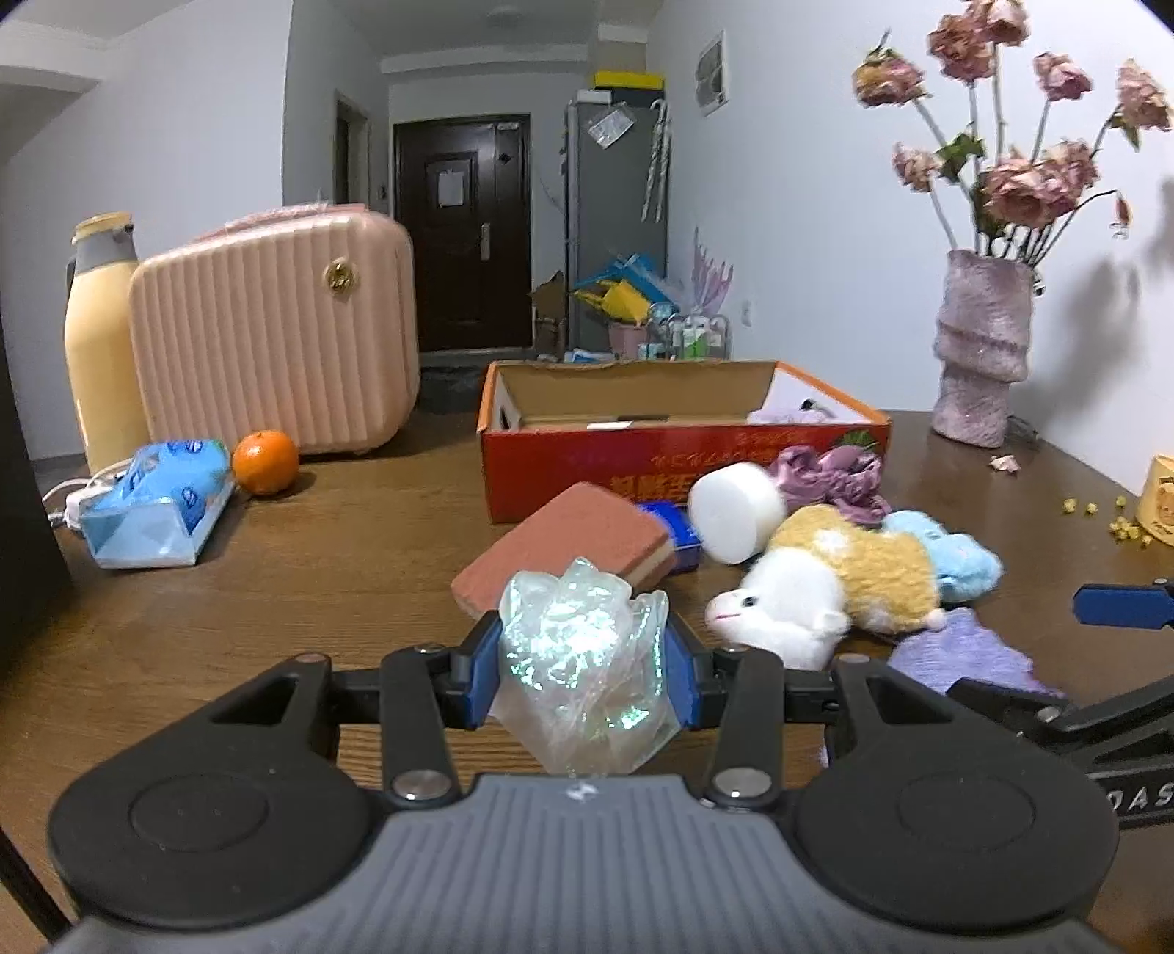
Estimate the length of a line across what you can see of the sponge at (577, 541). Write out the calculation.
Real size ≈ 10.0 cm
Endpoints: (478, 558), (667, 527)
Size in pixels = √((667 - 478)² + (558 - 527)²) = 192 px
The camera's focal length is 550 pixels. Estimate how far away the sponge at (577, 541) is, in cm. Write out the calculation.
Depth = focal length · real size / size in pixels = 550 · 10.0 / 192 = 28.6 cm
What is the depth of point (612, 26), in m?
2.70
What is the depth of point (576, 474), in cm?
38.5
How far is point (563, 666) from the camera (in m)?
0.13
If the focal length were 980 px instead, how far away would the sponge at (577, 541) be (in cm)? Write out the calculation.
Depth = focal length · real size / size in pixels = 980 · 10.0 / 192 = 51.0 cm
